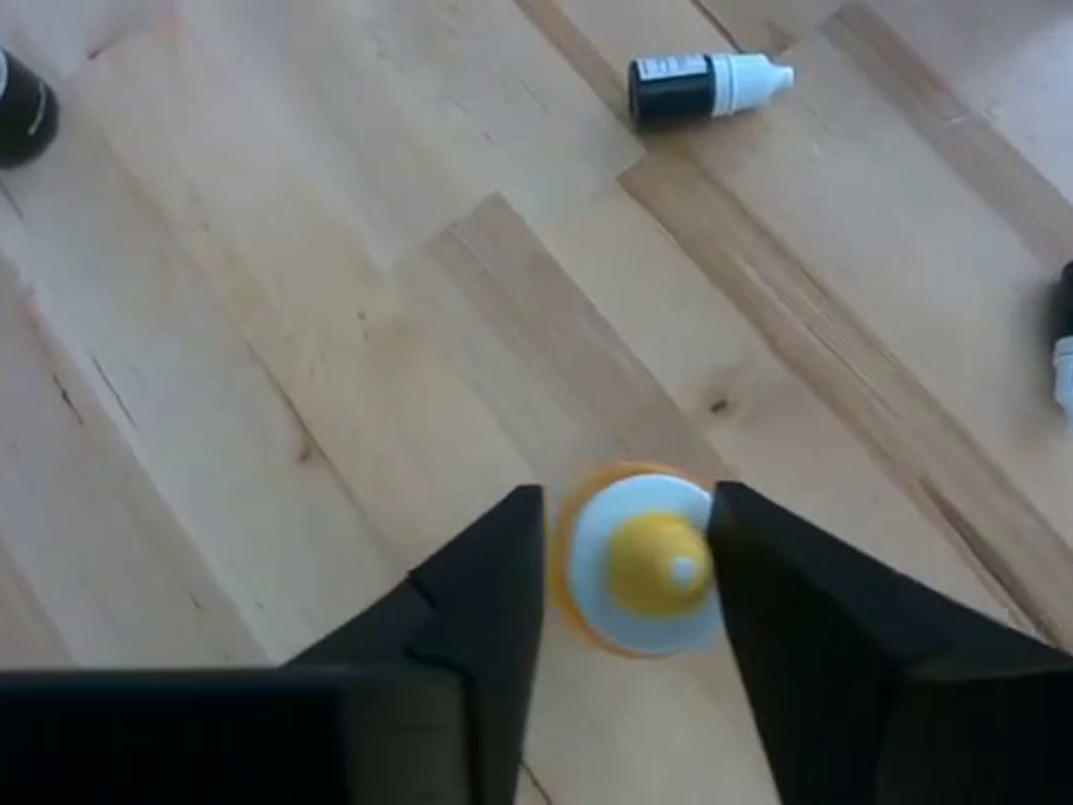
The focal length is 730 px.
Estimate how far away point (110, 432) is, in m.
0.21
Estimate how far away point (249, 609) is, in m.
0.20
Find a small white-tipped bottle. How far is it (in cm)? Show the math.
Location: (700, 86)
Edges: (628, 93), (793, 83)
Apparent span = √((793 − 628)² + (93 − 83)²) = 165 px
True span ≈ 5.0 cm
Distance = focal length × true span ÷ apparent span = 730 × 5.0 ÷ 165 = 22.1 cm
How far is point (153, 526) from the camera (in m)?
0.21
